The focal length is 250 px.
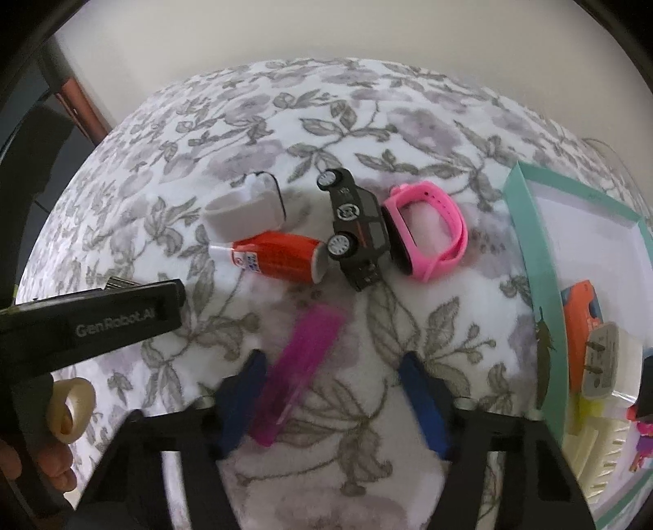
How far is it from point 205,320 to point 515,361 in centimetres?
18.6

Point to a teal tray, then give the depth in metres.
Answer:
(530,261), 0.121 metres

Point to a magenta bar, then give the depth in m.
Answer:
(300, 367), 0.118 m

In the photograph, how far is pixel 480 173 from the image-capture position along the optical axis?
6.26 inches

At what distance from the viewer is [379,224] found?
116 mm

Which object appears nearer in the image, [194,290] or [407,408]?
[407,408]

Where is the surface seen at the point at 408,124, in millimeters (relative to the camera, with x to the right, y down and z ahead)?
(71, -149, 187)

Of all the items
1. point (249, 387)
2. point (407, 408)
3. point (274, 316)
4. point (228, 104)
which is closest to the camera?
point (249, 387)

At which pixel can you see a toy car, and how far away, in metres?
[357, 228], 0.114 metres

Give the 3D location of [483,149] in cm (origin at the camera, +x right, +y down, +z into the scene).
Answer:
(13.5, -12.2, 16.9)

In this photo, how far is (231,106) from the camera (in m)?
0.243

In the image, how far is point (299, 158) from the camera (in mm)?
181

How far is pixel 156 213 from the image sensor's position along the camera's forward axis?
181mm

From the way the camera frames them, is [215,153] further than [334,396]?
Yes

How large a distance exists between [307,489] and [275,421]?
0.043m

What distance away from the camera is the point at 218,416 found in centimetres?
6.9

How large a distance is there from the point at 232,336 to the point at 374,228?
3.83 inches

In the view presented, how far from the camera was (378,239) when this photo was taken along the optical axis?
113mm

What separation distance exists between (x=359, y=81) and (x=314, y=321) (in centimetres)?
29.4

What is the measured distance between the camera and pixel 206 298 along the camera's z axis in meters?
0.145
